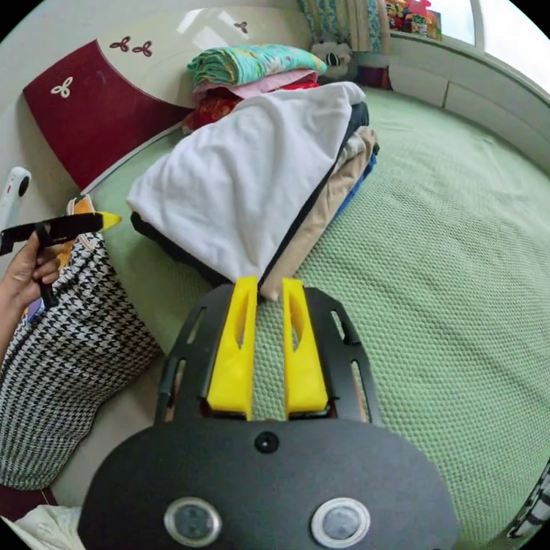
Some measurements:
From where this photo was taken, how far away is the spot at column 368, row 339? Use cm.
19.0 centimetres.
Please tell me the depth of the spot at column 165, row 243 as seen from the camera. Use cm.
23.9 centimetres.
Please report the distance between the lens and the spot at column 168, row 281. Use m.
0.289 metres.
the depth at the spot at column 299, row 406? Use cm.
5.8 centimetres.
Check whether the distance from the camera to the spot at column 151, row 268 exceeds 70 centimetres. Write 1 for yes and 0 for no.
0
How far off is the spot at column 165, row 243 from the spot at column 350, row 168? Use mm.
263 millimetres.
